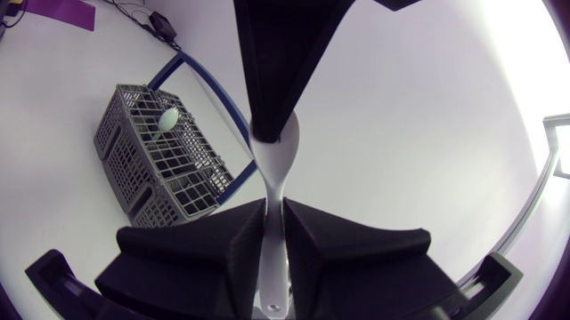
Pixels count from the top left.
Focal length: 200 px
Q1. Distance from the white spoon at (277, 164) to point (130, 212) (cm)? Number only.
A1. 26

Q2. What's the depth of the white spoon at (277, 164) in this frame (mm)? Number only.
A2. 100

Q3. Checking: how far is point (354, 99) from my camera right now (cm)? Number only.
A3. 68

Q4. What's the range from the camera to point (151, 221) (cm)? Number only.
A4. 21

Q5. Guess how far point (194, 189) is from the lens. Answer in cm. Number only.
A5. 23

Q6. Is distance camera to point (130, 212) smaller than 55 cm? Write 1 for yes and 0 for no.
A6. 1

